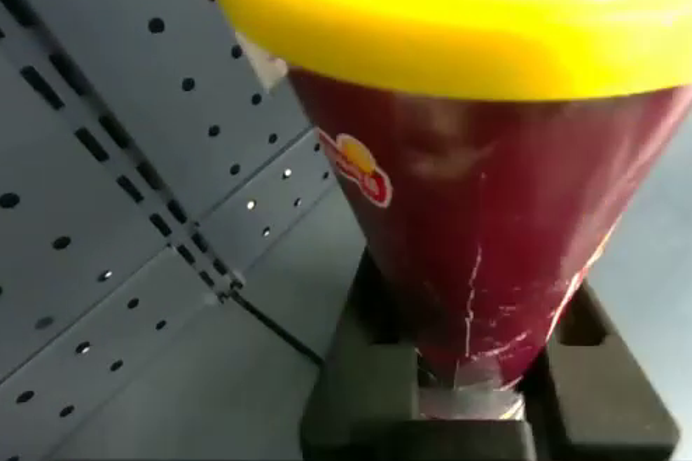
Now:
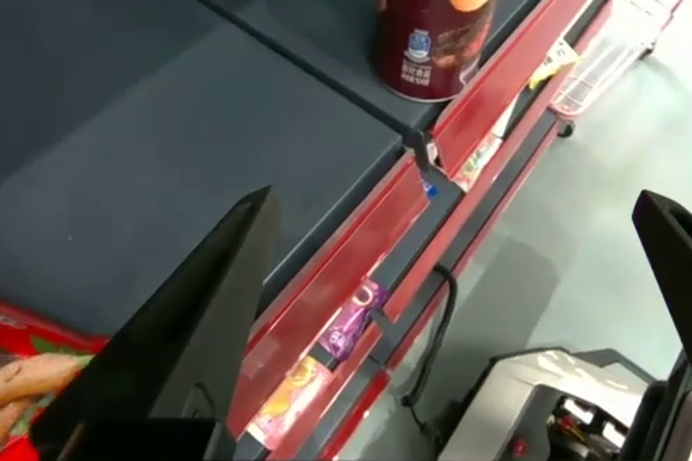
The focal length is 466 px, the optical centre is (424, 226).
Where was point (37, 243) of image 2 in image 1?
out of view
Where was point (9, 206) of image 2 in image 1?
out of view
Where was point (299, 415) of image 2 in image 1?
out of view
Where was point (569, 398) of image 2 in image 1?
out of view
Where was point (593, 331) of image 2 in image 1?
out of view
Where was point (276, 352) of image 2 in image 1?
out of view
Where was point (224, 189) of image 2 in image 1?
out of view
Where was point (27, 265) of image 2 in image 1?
out of view
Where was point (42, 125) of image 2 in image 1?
out of view
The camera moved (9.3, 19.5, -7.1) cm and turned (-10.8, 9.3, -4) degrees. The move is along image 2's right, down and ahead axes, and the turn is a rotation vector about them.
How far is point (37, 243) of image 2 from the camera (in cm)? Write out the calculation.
Match in image 1: out of view, so can't triangulate
Depth by eye ≈ 21.7 cm
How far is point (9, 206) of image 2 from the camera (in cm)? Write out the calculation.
Match in image 1: out of view, so can't triangulate
Depth by eye ≈ 22.3 cm
